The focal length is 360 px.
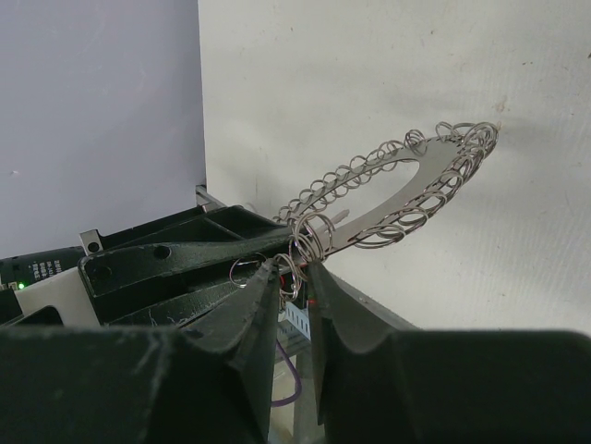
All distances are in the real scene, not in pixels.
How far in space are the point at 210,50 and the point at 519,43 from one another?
50.7 centimetres

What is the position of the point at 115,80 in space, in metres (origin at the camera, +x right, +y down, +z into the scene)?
(-0.316, -0.252, 0.623)

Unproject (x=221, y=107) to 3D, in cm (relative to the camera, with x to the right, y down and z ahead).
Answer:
(-12.8, -19.8, 60.8)

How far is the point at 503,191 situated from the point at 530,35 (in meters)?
0.101

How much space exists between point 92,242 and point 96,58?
526 millimetres

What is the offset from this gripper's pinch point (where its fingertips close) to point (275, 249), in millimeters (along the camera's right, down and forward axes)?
(-10, -4, 45)

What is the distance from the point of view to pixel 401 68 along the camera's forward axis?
306mm

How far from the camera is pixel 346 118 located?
14.61 inches

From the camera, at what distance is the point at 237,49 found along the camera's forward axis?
528mm

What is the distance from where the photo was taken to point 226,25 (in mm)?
544

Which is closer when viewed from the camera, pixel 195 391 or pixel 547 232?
pixel 195 391

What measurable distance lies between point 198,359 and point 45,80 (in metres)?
0.700

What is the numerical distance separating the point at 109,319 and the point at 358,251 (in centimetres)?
26.1

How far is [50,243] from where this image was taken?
2.122ft

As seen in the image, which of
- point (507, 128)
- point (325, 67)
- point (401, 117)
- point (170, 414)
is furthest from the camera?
point (325, 67)

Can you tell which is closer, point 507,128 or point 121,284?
point 121,284

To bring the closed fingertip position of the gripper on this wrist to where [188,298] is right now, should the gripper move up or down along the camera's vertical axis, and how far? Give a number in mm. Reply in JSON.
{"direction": "down", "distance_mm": 23}

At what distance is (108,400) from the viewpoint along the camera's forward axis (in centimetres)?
3.0

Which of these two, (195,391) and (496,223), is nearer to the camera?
(195,391)

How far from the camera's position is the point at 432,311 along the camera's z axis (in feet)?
1.067

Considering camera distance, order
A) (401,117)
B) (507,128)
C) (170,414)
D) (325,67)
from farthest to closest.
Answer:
(325,67)
(401,117)
(507,128)
(170,414)

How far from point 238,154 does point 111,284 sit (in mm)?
420

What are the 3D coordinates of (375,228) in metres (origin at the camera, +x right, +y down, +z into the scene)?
(0.039, 0.002, 0.179)

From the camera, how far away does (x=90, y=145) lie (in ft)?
2.076

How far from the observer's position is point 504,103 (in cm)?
24.3

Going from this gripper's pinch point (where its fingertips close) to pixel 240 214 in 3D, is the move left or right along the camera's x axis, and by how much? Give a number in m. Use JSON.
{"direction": "left", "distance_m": 0.036}

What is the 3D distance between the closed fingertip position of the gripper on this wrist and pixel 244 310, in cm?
5.9
